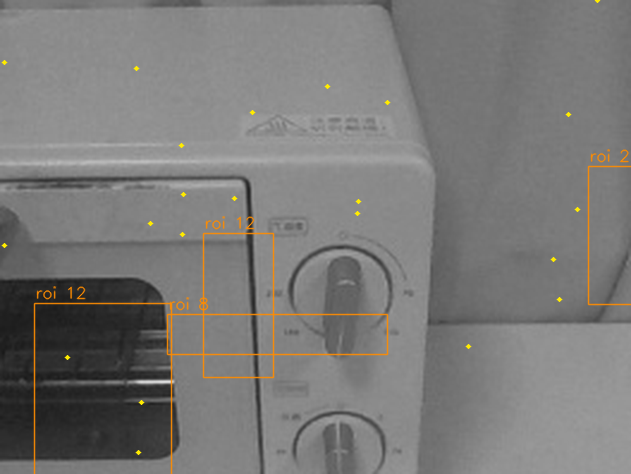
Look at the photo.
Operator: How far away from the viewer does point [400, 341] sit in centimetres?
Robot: about 35.9 cm
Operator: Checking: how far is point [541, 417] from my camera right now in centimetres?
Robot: about 53.3 cm
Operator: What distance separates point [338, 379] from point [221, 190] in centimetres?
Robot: about 9.2 cm
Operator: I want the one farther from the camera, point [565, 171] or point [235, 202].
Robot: point [565, 171]
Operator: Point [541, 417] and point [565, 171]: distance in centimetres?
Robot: about 14.1 cm
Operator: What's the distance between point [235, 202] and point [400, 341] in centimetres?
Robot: about 8.4 cm
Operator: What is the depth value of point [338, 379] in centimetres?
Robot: about 36.7 cm
